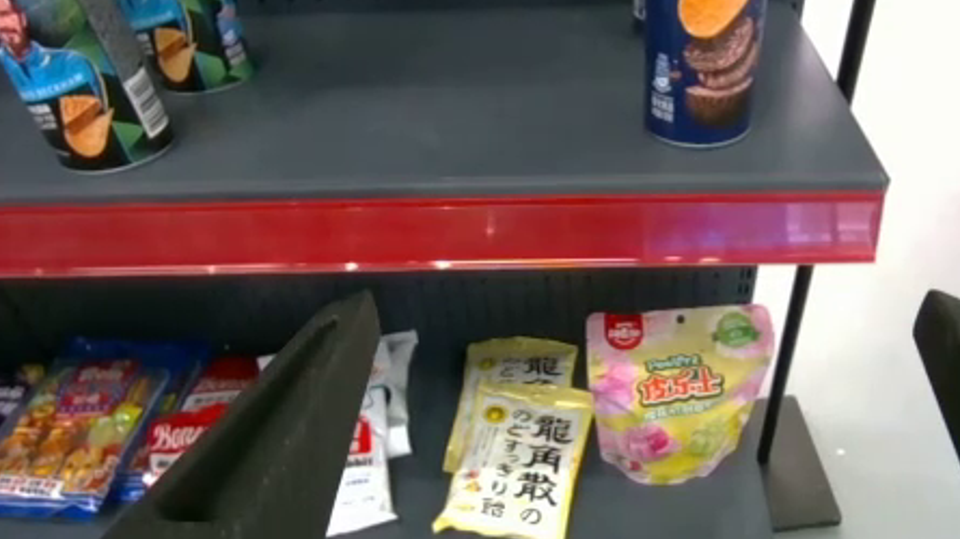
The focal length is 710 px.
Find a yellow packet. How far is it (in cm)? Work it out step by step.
Pixel: (512, 490)
Opposite edges: (467, 452), (577, 476)
Size in the image = √((577 − 467)² + (476 − 452)²) = 113 px
Real size ≈ 12.0 cm
Distance = focal length × real size / size in the image = 710 × 12.0 / 113 = 75.4 cm
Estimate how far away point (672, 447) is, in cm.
72.1
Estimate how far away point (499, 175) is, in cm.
39.6
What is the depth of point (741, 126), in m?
0.42
